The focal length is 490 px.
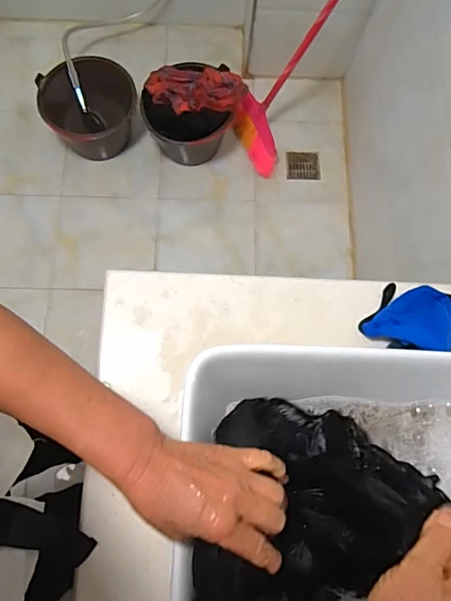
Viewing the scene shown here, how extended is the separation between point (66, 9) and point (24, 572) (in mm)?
1716

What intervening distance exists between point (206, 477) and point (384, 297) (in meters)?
0.364

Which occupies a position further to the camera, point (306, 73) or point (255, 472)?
point (306, 73)

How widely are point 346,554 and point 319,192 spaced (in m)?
1.237

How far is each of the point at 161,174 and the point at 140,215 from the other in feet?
0.541

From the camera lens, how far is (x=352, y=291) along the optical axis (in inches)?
25.15

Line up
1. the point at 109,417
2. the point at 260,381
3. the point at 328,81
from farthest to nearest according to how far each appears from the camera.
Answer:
the point at 328,81 → the point at 260,381 → the point at 109,417

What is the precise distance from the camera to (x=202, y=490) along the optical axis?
1.251 ft

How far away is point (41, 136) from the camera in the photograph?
153.0 cm

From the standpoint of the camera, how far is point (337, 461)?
40.3cm

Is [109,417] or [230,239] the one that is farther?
[230,239]

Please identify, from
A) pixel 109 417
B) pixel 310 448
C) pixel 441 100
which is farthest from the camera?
pixel 441 100

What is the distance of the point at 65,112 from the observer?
1.403 m

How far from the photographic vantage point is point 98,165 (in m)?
1.530

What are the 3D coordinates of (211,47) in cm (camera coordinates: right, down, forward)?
(-4.8, -88.9, 168.3)

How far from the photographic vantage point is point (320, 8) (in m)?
1.260

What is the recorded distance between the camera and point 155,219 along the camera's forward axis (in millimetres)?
1450

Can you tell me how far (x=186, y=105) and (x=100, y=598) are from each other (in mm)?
1200

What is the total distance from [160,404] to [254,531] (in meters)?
0.234

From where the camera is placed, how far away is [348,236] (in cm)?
144.6

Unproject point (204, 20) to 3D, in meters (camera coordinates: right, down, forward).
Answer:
(-0.072, -0.968, 1.659)

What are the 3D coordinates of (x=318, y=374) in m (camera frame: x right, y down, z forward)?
(0.097, 0.076, 0.506)
